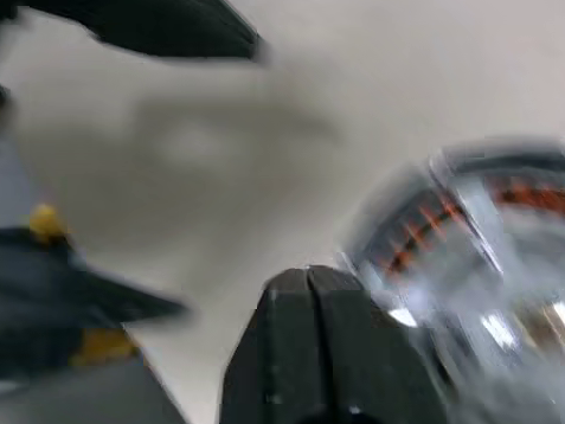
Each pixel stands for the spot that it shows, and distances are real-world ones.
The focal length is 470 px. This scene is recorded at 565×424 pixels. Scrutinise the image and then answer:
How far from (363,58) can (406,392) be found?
0.15m

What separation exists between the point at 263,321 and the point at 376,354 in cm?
1.8

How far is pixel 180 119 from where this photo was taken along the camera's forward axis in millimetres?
195

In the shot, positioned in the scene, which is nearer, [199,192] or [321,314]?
[321,314]

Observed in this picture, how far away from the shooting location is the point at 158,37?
0.420 ft

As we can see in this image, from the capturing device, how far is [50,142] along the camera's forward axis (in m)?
0.20

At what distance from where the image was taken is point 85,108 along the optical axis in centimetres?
20.6

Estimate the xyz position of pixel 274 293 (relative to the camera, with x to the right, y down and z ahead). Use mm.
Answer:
(-1, 14, 79)

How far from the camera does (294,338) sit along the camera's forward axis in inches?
2.68

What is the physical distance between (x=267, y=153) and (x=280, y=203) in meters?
0.02

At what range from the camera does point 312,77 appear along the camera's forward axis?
7.39 inches

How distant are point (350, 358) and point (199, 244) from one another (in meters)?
0.12

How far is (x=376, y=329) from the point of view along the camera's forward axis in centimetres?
7.1

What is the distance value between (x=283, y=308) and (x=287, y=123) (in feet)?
0.40

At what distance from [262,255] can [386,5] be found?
11.3cm

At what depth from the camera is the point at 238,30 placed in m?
0.13

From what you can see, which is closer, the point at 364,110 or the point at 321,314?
the point at 321,314

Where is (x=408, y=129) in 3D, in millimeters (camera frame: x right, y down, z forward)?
(45, -30, 172)

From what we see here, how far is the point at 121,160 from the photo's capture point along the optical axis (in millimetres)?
195

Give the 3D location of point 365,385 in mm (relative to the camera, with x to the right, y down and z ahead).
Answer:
(11, 23, 62)
